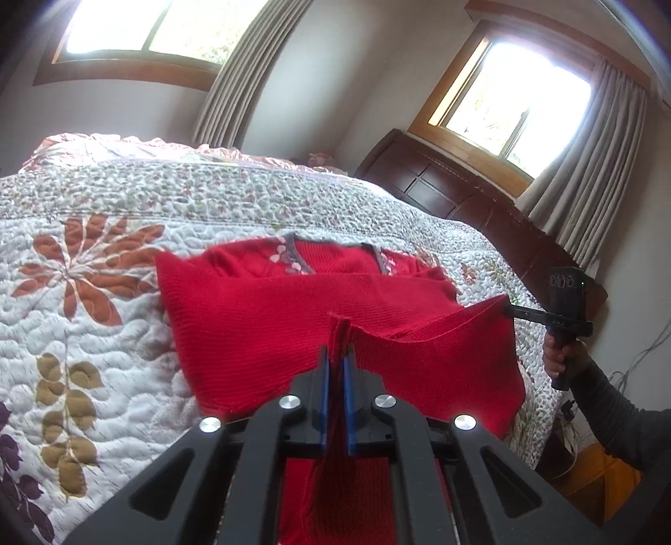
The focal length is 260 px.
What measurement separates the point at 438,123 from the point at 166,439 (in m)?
2.131

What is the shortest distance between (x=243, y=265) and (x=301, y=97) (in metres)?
1.877

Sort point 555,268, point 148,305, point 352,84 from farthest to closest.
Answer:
point 352,84 > point 555,268 > point 148,305

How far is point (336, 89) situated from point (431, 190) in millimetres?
1162

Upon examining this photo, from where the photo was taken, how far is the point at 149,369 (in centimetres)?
14.3

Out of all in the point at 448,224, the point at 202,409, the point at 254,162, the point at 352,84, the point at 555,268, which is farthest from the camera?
the point at 352,84

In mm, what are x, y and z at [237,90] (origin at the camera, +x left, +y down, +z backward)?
(617, -1229, -1191)

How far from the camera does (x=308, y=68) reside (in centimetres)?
135.8

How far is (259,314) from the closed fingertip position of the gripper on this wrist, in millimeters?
116

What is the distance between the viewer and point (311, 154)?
73.46 inches

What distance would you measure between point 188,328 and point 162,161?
33.5cm

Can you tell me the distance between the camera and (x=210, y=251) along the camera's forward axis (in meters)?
0.255

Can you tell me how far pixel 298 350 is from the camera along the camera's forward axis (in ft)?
0.710

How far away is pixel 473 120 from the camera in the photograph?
54.64 inches

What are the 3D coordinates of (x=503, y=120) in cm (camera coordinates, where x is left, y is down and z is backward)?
(-116.3, -114.4, -122.1)

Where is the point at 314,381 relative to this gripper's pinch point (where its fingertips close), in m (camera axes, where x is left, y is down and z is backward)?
(0.008, 0.002, 0.037)

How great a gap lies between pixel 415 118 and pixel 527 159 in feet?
2.882

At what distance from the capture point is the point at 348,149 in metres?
2.054

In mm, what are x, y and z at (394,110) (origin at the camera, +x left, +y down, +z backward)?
(-478, -1406, -1687)

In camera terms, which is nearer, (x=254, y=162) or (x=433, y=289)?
(x=433, y=289)

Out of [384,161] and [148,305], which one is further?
[384,161]

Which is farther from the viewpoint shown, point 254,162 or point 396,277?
point 254,162

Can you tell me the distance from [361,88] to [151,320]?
2366 millimetres

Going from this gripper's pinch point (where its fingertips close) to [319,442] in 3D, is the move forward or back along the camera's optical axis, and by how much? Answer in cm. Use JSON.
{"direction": "back", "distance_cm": 6.6}

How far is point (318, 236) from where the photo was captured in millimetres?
381

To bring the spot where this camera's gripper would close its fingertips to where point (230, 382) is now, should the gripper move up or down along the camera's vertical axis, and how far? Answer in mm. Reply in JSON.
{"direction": "down", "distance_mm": 35}

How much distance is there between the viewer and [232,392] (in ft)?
0.525
